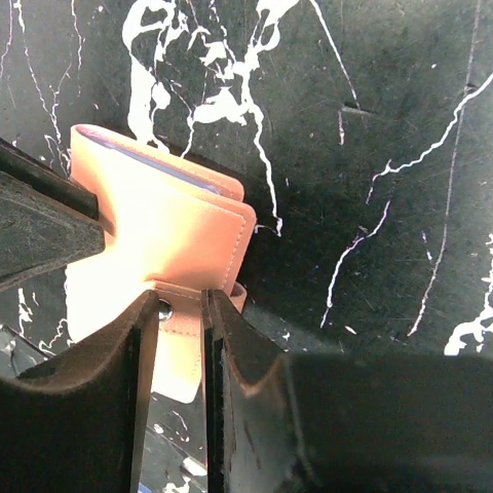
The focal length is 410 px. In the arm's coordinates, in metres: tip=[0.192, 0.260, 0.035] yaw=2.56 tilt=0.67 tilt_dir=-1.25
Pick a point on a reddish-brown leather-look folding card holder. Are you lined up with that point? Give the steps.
Reddish-brown leather-look folding card holder: at (178, 225)
Where the gripper would land if lowered straight down: (180, 294)
Error right in the picture ≈ -0.002 m
Error up in the picture ≈ 0.026 m
Picture right, in the arm's axes = (cos(yaw), sin(yaw)) = (cos(2.56), sin(2.56)) = (-0.836, 0.549)
Picture up, in the arm's axes = (-sin(yaw), cos(yaw)) = (-0.549, -0.836)
Move = error right × picture right + error up × picture up = -0.002 × (-0.836, 0.549) + 0.026 × (-0.549, -0.836) = (-0.013, -0.023) m
Target = tip + move = (0.192, 0.260) + (-0.013, -0.023) = (0.179, 0.237) m
Length of the move = √((-0.013)² + (-0.023)²) = 0.026 m
Lined up (within 0.02 m)? 0.026 ≥ 0.02, so no
